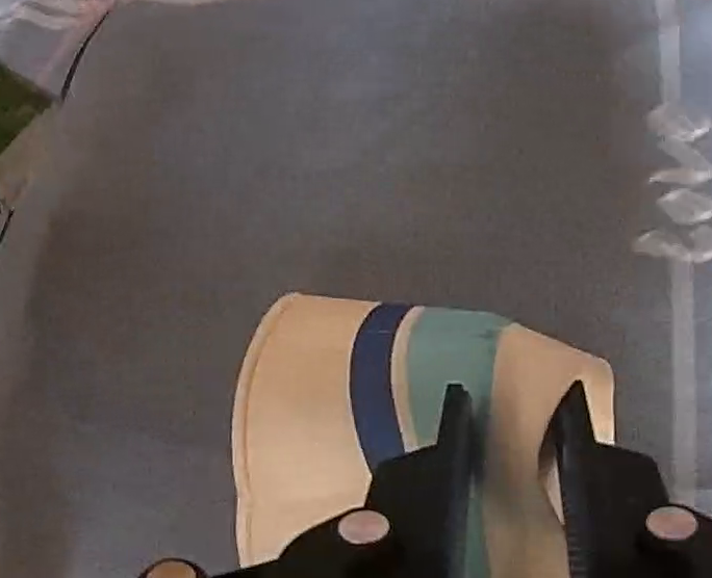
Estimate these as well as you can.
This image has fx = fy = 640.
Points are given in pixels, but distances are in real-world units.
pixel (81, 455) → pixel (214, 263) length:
0.084 m
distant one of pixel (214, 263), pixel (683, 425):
pixel (214, 263)
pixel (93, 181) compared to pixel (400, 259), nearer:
pixel (400, 259)
